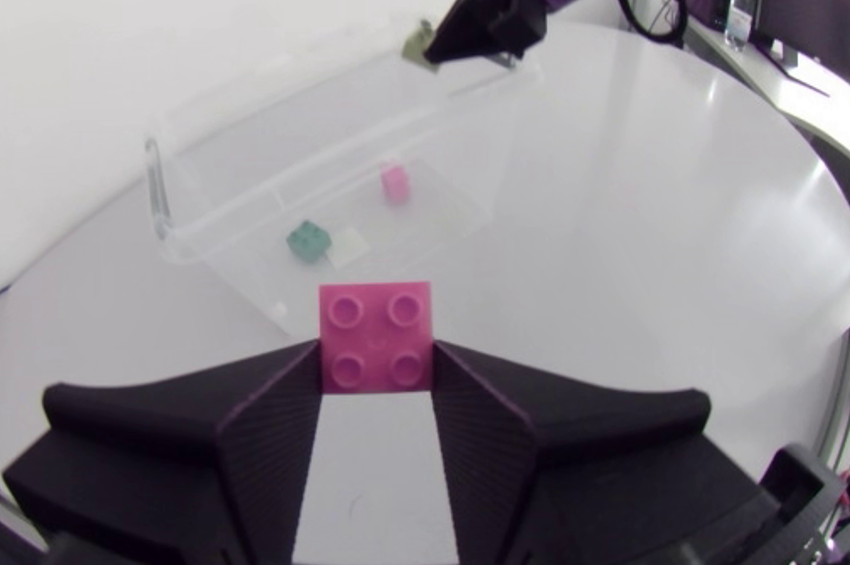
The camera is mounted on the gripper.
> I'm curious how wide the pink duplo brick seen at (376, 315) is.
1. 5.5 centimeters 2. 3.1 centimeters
2
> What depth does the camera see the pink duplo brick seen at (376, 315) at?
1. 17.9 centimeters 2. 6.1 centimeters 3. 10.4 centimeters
3
